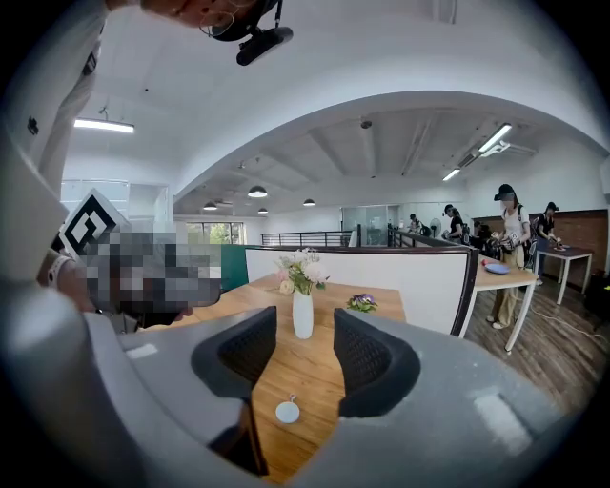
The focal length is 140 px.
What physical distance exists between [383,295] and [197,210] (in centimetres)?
650.3

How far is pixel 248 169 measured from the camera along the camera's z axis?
4.37m

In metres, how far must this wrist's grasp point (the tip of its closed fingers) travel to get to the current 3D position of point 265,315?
0.03

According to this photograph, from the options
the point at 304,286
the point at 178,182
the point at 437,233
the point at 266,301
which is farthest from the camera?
the point at 437,233

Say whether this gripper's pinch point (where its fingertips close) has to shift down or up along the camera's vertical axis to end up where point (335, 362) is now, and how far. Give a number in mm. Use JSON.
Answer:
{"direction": "down", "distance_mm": 310}

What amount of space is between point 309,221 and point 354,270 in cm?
557.4

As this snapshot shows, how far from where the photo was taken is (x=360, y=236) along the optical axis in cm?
578.7

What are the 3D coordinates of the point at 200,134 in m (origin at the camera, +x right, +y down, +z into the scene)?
(-1.821, -1.832, 1.869)

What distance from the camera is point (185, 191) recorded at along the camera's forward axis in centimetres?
248.9

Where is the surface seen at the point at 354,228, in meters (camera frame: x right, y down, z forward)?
(2.098, -0.474, 5.948)

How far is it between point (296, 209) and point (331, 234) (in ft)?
6.41

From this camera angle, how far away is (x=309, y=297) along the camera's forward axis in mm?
454

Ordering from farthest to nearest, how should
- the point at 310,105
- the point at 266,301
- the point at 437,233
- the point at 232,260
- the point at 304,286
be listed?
the point at 437,233, the point at 232,260, the point at 310,105, the point at 266,301, the point at 304,286

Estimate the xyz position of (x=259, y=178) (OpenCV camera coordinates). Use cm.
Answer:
(-166.2, -224.6, 498.9)

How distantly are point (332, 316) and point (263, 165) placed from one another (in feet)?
15.67

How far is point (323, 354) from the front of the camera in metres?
0.38

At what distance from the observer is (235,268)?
152.2cm

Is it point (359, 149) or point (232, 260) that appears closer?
point (232, 260)

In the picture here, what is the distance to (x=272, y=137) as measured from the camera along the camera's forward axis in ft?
4.30

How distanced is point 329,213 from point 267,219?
307.9 centimetres

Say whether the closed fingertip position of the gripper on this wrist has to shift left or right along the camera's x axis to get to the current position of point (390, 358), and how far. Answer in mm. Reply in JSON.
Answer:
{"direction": "right", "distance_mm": 47}

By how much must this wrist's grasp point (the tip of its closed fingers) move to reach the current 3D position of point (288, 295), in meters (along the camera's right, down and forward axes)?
(-0.088, 0.276, 0.698)

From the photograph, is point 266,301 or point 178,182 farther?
point 178,182

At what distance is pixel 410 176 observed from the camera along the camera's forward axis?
183.95 inches

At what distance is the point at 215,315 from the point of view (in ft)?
1.86

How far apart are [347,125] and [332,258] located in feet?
10.91

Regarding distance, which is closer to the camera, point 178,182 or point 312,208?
point 178,182
